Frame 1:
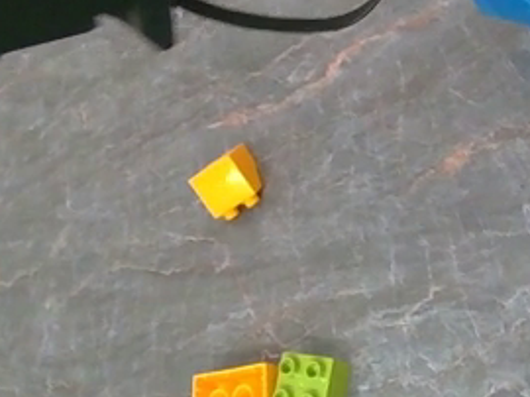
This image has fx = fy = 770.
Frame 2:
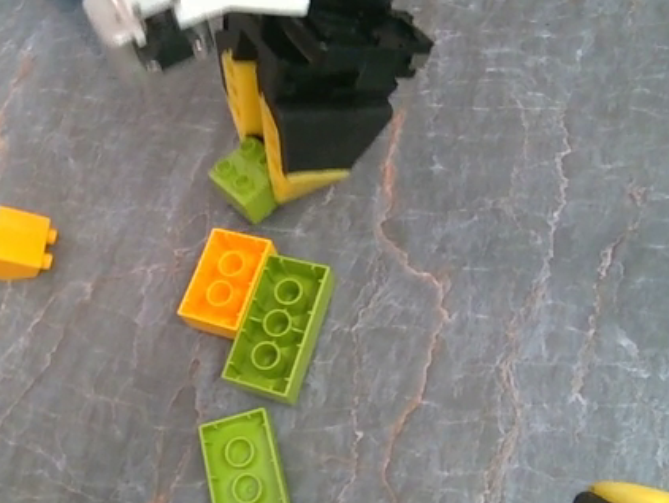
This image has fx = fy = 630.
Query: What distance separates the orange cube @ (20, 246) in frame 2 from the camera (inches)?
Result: ~13.5 inches
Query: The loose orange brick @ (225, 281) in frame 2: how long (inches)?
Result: ~2.0 inches
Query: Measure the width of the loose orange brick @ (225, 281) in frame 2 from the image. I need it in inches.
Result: ~1.2 inches
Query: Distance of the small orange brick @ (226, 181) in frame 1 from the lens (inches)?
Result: ~18.2 inches
